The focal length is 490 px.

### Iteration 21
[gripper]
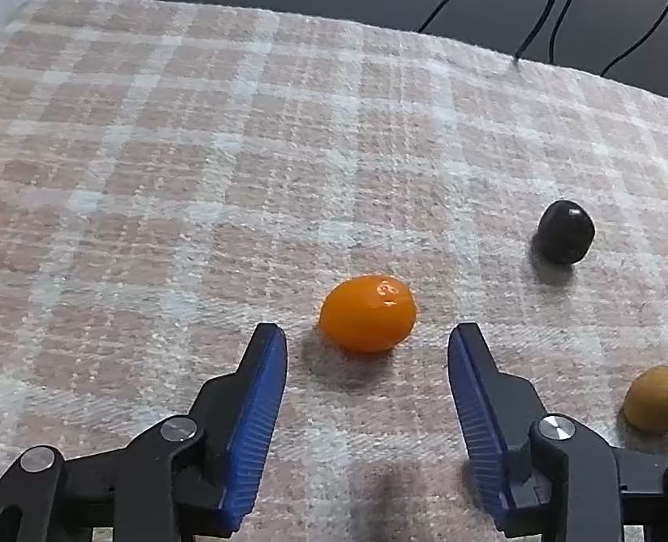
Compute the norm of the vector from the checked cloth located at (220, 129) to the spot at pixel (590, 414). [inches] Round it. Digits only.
7
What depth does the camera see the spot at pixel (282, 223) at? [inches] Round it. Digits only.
7
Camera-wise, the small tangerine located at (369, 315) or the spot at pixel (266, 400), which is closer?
spot at pixel (266, 400)
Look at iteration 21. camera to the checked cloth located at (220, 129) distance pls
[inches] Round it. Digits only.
8

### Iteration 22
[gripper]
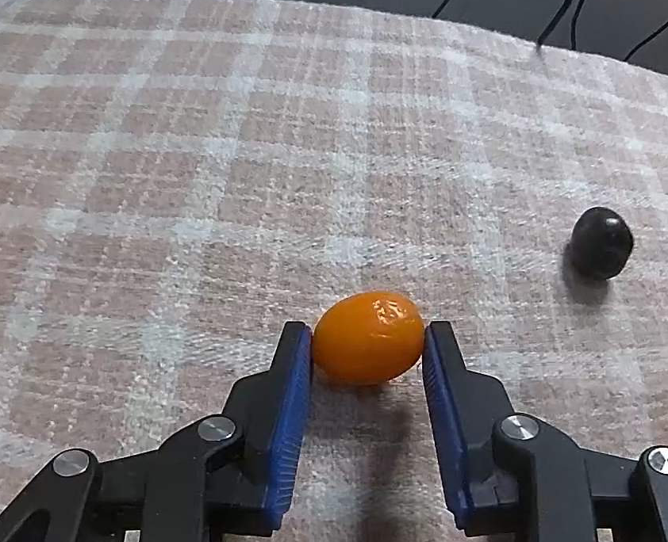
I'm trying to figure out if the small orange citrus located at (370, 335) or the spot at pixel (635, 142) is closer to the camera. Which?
small orange citrus located at (370, 335)
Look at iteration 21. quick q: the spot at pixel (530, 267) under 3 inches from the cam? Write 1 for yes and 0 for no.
0
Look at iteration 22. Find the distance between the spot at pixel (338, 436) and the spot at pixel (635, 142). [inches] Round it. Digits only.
8

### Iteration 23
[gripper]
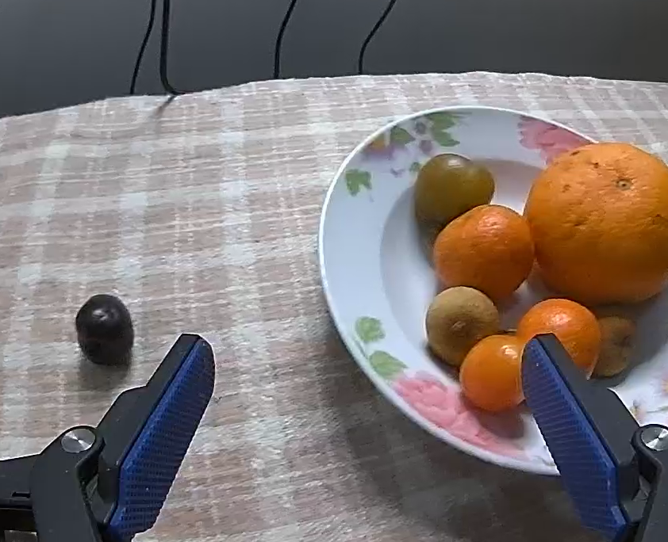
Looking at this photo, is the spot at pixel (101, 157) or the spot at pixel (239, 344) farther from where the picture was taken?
spot at pixel (101, 157)
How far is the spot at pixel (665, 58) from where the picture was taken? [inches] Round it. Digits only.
19
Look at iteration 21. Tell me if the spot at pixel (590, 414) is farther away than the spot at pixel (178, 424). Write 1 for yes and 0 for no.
1

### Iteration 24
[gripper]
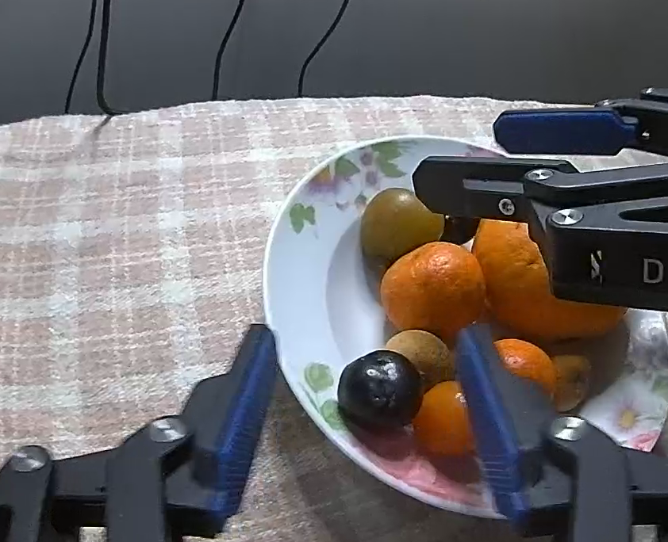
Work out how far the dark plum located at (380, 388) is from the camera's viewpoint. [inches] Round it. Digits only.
6

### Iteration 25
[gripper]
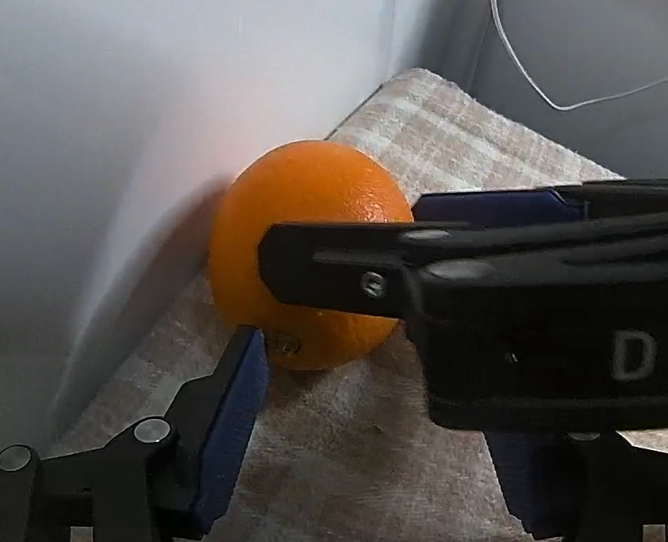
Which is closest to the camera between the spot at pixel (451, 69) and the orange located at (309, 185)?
orange located at (309, 185)
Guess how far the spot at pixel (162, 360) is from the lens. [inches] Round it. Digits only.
6
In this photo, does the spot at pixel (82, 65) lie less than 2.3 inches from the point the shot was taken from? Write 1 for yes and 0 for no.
0
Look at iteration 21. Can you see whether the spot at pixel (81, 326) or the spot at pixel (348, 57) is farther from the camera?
spot at pixel (348, 57)
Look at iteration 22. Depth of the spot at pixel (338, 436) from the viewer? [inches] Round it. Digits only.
5

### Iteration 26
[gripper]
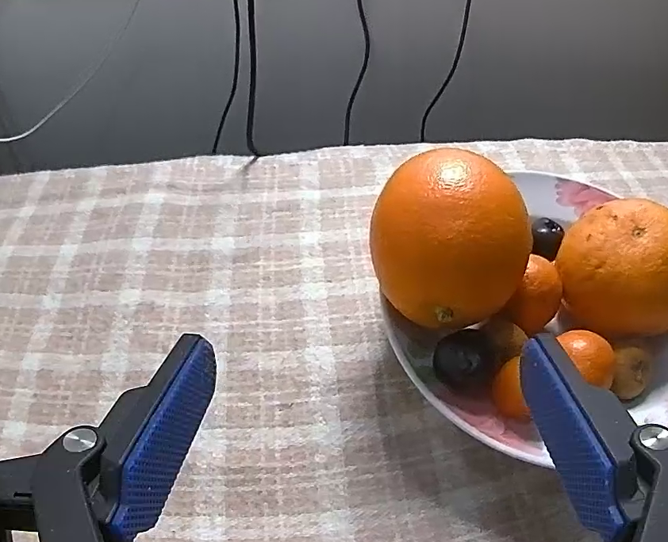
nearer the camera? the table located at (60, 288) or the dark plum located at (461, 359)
dark plum
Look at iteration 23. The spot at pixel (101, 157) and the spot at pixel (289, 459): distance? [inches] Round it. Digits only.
7
